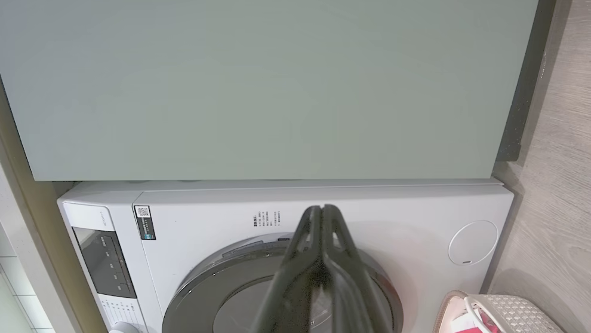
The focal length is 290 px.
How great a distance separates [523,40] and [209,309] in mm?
744

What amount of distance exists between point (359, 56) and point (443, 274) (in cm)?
48.6

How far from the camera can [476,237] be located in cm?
57.4

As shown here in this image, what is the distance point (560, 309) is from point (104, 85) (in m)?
0.843

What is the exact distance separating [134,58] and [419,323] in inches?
30.37

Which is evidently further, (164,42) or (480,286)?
(480,286)

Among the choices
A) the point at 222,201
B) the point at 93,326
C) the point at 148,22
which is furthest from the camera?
the point at 93,326

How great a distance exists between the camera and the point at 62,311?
0.564 meters

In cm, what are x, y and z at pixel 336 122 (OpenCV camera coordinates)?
(6.9, -7.3, 49.3)

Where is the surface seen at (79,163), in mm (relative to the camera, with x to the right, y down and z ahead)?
(-344, -4, 493)

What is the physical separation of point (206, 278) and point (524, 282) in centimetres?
63.6

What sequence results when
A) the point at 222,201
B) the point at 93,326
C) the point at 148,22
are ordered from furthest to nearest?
the point at 93,326
the point at 222,201
the point at 148,22

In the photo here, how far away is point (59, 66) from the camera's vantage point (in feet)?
1.468

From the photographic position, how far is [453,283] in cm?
61.1

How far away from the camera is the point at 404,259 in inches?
22.78

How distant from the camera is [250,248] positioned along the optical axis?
0.519m

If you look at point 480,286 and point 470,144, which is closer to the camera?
point 470,144

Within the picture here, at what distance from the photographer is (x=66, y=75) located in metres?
0.452

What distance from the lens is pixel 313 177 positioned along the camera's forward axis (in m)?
0.520

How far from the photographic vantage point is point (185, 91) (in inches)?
18.40

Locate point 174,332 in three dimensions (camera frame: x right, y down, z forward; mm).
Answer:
(-234, 319, 557)

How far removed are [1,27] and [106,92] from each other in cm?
15.2

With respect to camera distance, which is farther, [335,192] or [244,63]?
[335,192]
